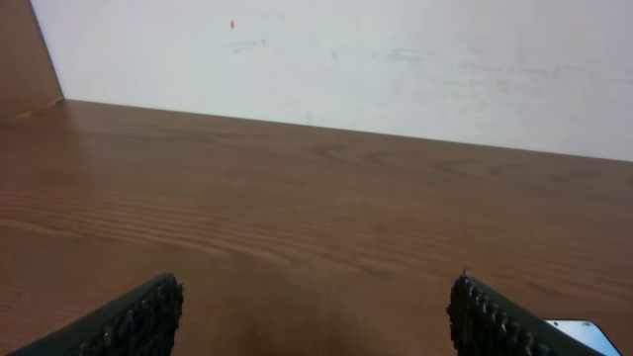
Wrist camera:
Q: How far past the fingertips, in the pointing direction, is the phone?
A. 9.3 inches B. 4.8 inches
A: B.
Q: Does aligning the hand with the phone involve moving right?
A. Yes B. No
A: A.
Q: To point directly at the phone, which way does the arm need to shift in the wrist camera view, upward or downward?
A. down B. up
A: A.
